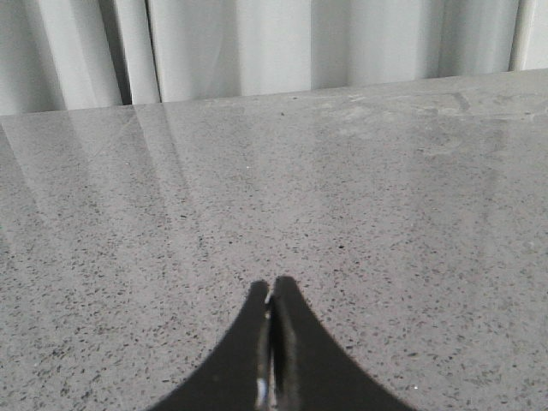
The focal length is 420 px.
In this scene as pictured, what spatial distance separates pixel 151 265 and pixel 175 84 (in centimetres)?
42.5

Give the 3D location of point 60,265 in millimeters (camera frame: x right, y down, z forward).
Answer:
(-139, 46, 280)

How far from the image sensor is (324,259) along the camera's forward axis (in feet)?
0.859

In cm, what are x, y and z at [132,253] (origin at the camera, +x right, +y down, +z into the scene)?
(-9.4, 3.9, 28.7)

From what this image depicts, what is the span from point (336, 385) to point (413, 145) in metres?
0.380

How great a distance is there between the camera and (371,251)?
10.47 inches

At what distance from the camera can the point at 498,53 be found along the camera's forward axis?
2.066 ft

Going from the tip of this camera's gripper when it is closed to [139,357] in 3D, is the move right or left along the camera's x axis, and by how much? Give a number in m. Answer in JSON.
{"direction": "left", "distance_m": 0.067}

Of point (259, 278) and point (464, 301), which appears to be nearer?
point (464, 301)

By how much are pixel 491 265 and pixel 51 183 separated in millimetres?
377

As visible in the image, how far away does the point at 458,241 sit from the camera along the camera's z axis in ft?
0.878

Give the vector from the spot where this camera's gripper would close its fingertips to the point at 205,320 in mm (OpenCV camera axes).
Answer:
(-38, 34, 107)

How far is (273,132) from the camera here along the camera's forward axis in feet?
1.596

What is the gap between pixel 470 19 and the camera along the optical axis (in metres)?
0.613

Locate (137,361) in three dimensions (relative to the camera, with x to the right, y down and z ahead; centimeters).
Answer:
(-6.4, 7.9, 20.3)

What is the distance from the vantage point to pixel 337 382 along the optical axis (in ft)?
0.220

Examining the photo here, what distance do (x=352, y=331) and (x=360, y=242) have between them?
78 millimetres

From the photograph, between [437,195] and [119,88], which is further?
[119,88]

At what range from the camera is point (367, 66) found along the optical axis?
0.637 m

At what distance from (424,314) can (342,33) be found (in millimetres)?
498

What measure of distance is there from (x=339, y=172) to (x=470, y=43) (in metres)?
0.400

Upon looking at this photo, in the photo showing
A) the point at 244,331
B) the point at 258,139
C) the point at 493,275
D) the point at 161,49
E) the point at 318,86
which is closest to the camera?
the point at 244,331

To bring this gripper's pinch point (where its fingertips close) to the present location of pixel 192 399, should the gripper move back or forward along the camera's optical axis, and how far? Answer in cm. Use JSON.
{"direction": "back", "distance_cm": 5.3}

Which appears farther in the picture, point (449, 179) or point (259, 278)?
point (449, 179)

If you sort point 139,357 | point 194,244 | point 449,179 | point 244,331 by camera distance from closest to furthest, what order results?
point 244,331, point 139,357, point 194,244, point 449,179

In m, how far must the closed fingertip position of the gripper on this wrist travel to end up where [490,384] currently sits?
0.117

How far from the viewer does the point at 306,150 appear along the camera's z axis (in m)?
0.430
